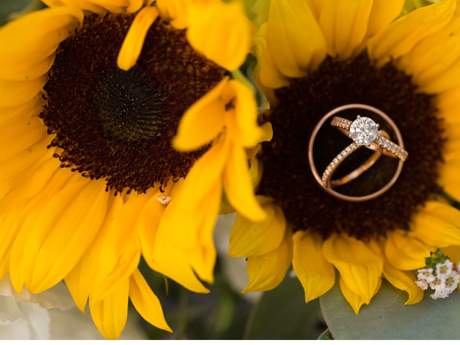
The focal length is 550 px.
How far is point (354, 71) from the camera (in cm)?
12.5
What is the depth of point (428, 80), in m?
0.13
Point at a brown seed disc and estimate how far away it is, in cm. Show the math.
Position in the image: (300, 129)
Endpoints: (283, 208), (419, 93)
Span in the image = √((419 - 283)² + (208 - 93)²) = 178 px
Real span ≈ 4.1 cm
Depth = focal length × real span / span in the image = 550 × 4.1 / 178 = 12.7 cm
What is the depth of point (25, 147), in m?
0.12
